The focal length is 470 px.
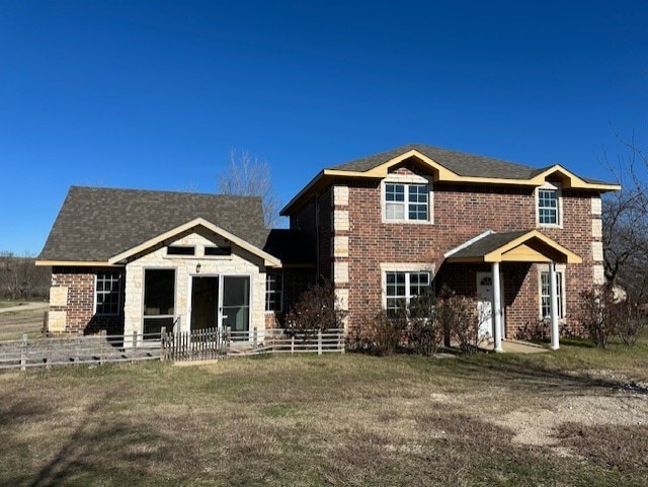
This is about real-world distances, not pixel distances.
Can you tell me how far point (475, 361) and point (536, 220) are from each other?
6.78 m

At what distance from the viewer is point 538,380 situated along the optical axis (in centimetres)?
1073

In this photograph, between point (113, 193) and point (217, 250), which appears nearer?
point (217, 250)

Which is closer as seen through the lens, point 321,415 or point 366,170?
point 321,415

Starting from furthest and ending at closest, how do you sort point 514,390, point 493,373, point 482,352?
1. point 482,352
2. point 493,373
3. point 514,390

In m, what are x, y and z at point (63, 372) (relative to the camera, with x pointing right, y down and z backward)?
(-6.14, 3.03, -11.10)

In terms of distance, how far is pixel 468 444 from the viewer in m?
6.26

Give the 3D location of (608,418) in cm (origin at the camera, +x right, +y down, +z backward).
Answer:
(458, 282, -760)

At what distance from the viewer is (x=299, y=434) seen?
6.69 meters

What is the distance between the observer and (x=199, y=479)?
16.8ft

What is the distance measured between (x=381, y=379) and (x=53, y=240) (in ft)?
41.2

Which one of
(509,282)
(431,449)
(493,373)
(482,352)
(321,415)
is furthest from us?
(509,282)

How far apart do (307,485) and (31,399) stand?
6324 mm

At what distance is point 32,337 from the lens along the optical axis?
1770 cm

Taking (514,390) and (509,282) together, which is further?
(509,282)

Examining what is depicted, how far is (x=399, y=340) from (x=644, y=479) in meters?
9.21

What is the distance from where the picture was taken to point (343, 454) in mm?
5918

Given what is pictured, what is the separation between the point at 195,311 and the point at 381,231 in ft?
21.4

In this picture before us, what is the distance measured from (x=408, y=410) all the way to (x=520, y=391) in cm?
298

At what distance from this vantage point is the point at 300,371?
1145cm

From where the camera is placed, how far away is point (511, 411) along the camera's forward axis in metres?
7.96

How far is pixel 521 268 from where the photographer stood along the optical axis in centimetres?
1675

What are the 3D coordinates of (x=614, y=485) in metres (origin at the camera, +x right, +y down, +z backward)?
(3.08, 2.57, -5.01)
